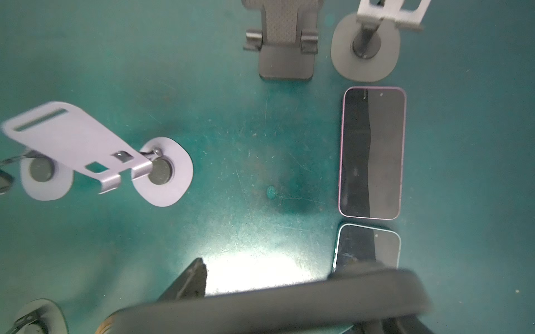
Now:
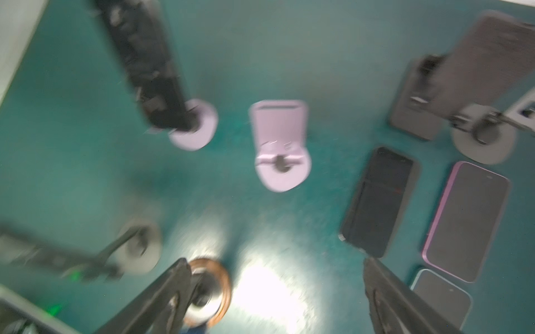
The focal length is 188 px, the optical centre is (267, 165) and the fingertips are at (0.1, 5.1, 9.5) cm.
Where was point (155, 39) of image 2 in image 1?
out of view
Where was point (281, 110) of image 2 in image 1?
[51, 120]
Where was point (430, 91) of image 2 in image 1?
[258, 19]
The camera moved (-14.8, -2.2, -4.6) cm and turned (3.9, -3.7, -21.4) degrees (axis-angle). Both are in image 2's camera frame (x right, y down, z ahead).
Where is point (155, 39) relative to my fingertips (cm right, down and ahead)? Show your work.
Same point in image 1: out of view, so can't triangulate
Estimated depth ≈ 19.8 cm
Right of the camera ≈ -11.9 cm
Down from the camera ≈ -12.4 cm
Offset = (right, down, depth) - fingertips = (-11.9, -12.4, 19.8) - (0.1, 5.1, 9.5) = (-12.0, -17.5, 10.3) cm
Between the fingers? no
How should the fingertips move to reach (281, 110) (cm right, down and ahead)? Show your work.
Same point in image 1: (51, 120)
Lens distortion: small
Corrected for the turn = (51, 120) rotated by (-3.9, 3.7, 21.4) degrees = (108, 69)
Parallax in x = 108 - 281 = -173 px
Pixels from centre = 108 - 267 = -159 px
Depth = (focal length * move right - pixels from centre * move ahead) / parallax = (188 * (-14.8) - (-159) * (-4.6)) / (-173) = (-2782.4 - 731.4) / (-173) = -3513.8 / (-173) = 20.3 cm
Right of the camera ≈ 1.5 cm
Down from the camera ≈ -5.6 cm
Offset = (right, down, depth) - fingertips = (1.5, -5.6, 20.3) - (0.1, 5.1, 9.5) = (1.4, -10.7, 10.8) cm
Between the fingers? no
